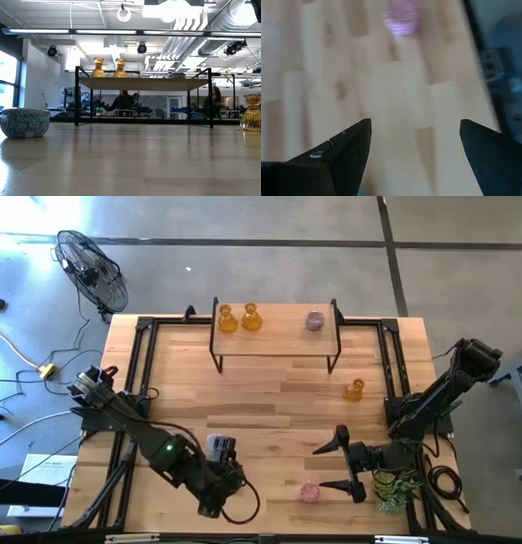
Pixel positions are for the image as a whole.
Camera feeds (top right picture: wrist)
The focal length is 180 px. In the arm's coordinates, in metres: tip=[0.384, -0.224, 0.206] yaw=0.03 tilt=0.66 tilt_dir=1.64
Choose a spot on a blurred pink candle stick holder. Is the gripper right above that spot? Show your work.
Blurred pink candle stick holder: at (403, 13)
Spot straight below the gripper: (410, 147)
Error right in the picture ≈ -0.009 m
Error up in the picture ≈ 0.236 m
Picture right, in the arm's axes = (cos(yaw), sin(yaw)) = (cos(0.03), sin(0.03)) = (1.000, 0.030)
Picture up, in the arm's axes = (-sin(yaw), cos(yaw)) = (-0.030, 1.000)
Move = error right × picture right + error up × picture up = -0.009 × (1.000, 0.030) + 0.236 × (-0.030, 1.000) = (-0.016, 0.236) m
Goal = tip + move = (0.384, -0.224) + (-0.016, 0.236) = (0.368, 0.012) m
Distance to move = √((-0.016)² + 0.236²) = 0.237 m
Lined up (within 0.02 m)? 0.237 ≥ 0.02, so no
